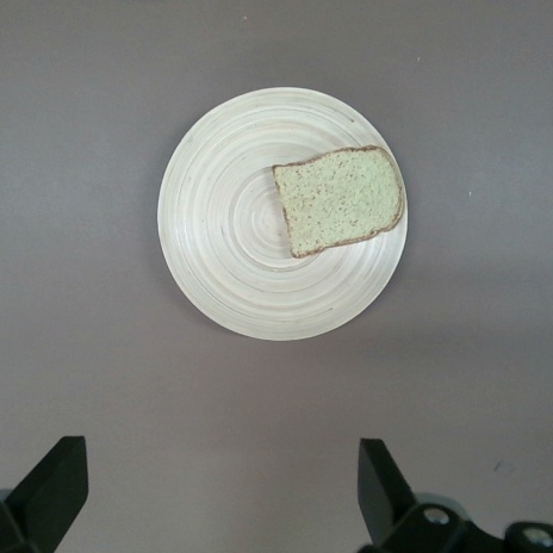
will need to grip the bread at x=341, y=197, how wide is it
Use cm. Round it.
14 cm wide.
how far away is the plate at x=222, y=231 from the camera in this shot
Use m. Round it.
Depth: 0.59 m.
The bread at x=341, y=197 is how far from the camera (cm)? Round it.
I'd say 55 cm.
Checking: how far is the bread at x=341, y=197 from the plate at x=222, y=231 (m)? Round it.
I get 0.15 m.
